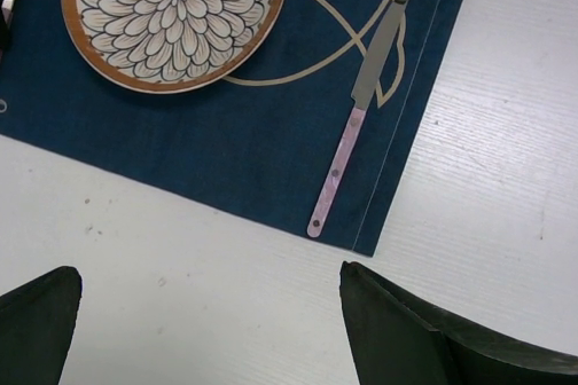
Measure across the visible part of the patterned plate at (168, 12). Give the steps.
Real size ≈ 19.2 cm
Opposite edges: (64, 14), (276, 14)
Size in pixels = 276 - 64 = 212 px
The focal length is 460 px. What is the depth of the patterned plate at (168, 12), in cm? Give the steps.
Distance from the camera = focal length * real size / size in pixels = 460 * 19.2 / 212 = 41.7 cm
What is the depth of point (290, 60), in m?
0.399
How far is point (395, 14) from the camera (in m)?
0.382
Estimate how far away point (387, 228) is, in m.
0.384
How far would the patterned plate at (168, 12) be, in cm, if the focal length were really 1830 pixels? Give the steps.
Distance from the camera = focal length * real size / size in pixels = 1830 * 19.2 / 212 = 165.7 cm
